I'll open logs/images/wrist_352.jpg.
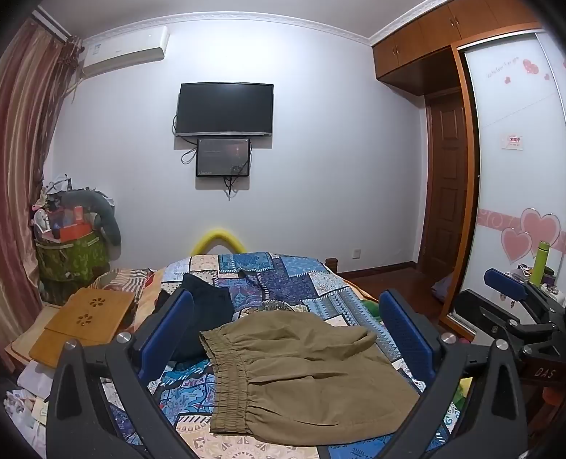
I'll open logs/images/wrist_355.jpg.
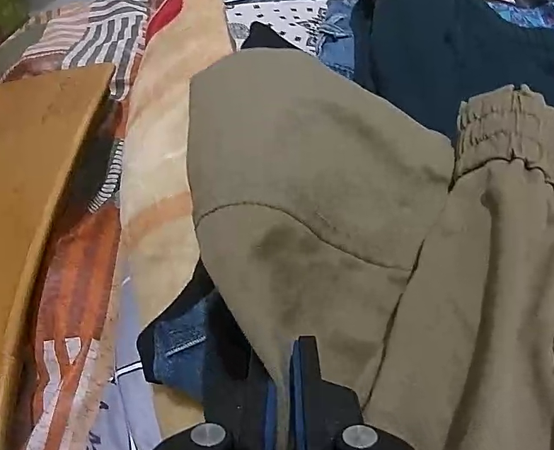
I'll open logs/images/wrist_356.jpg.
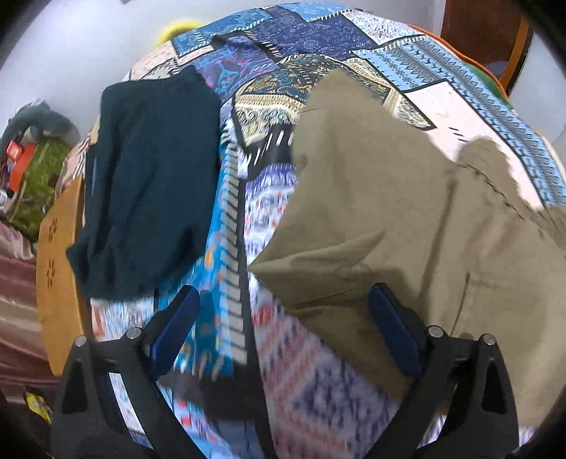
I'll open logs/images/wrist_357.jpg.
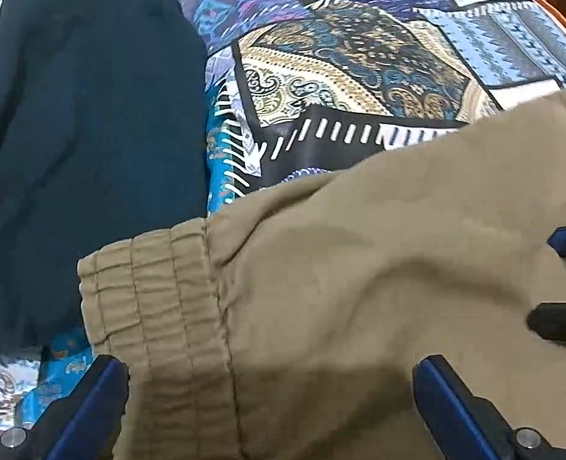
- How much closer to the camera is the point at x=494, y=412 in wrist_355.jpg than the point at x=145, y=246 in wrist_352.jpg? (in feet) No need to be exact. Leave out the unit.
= 5
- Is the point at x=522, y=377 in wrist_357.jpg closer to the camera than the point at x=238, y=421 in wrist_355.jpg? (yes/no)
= No.
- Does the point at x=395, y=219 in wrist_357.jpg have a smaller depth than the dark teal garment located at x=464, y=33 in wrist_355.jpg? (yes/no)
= Yes.
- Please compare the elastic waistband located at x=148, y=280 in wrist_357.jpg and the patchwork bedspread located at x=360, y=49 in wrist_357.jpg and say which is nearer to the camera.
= elastic waistband
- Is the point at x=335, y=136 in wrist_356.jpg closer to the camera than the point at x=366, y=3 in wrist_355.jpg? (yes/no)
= Yes.
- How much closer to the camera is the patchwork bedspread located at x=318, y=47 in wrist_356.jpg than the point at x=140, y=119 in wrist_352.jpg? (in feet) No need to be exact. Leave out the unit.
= 3
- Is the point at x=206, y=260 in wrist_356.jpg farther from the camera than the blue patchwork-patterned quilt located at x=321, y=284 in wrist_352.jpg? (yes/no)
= No.
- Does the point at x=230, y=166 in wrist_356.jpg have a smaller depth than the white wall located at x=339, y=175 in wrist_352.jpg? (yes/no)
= Yes.
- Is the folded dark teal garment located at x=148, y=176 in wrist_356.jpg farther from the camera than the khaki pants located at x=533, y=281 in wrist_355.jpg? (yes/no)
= Yes.
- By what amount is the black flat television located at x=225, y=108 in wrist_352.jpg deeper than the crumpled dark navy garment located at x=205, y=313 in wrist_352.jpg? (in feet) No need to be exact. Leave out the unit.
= 3
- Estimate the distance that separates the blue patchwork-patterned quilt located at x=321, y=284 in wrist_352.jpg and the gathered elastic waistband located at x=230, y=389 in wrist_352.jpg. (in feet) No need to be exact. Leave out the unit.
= 2
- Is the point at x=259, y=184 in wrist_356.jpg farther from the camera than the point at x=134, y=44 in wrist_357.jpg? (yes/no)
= No.
